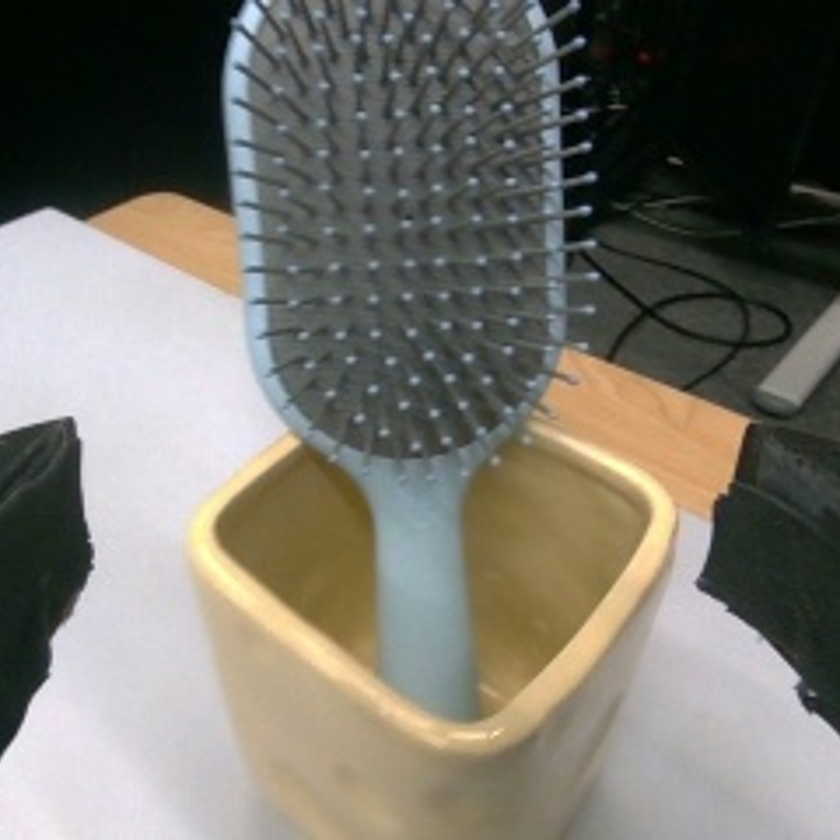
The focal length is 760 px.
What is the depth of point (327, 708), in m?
0.136
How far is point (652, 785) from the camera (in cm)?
21.8
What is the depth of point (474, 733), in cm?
12.1
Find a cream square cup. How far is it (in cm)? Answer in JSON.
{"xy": [372, 768], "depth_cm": 13.6}
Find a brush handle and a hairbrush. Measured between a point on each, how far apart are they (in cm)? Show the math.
Brush handle: at (425, 628), depth: about 18.0 cm
Hairbrush: at (400, 159), depth: about 15.1 cm
Offset across the image: about 10.2 cm
Depth offset = 18.0 - 15.1 = 2.9 cm
Straight-line distance = sqrt(offset across the image^2 + depth offset^2) = sqrt(10.2^2 + 2.9^2) = 10.6 cm
